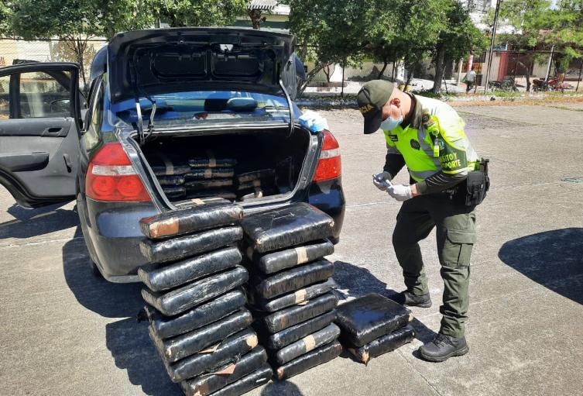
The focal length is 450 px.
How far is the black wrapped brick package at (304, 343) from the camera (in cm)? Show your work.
Endpoints: (276, 361), (339, 328)
Physical size ≈ 41.8 cm
Apparent size = √((339 - 276)² + (361 - 328)²) = 71 px
Depth = focal length · physical size / apparent size = 450 · 41.8 / 71 = 264.9 cm
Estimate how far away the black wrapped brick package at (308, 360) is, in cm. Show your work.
Endpoints: (275, 376), (342, 346)
Physical size ≈ 43.6 cm
Apparent size = √((342 - 275)² + (376 - 346)²) = 73 px
Depth = focal length · physical size / apparent size = 450 · 43.6 / 73 = 268.8 cm
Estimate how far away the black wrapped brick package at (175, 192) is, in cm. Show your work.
Endpoints: (164, 192), (185, 190)
Physical size ≈ 17.9 cm
Apparent size = √((185 - 164)² + (192 - 190)²) = 21 px
Depth = focal length · physical size / apparent size = 450 · 17.9 / 21 = 383.6 cm
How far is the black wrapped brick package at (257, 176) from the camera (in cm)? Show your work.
Endpoints: (237, 179), (274, 171)
Physical size ≈ 32.5 cm
Apparent size = √((274 - 237)² + (179 - 171)²) = 38 px
Depth = focal length · physical size / apparent size = 450 · 32.5 / 38 = 384.9 cm
